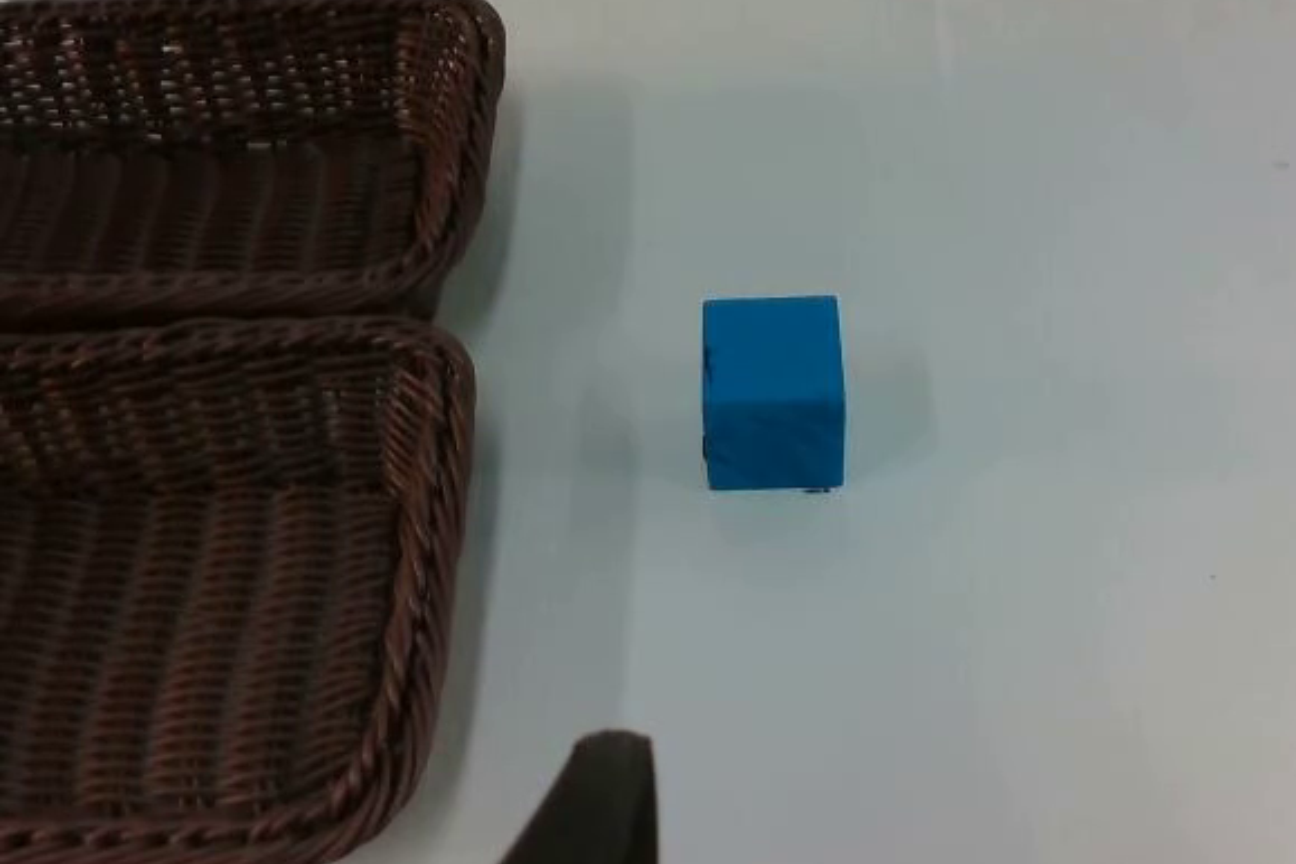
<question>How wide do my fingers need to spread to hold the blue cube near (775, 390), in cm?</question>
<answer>4.8 centimetres.</answer>
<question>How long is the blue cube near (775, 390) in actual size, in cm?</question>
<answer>6.7 centimetres.</answer>
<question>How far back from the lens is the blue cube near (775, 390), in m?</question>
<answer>0.453 metres.</answer>
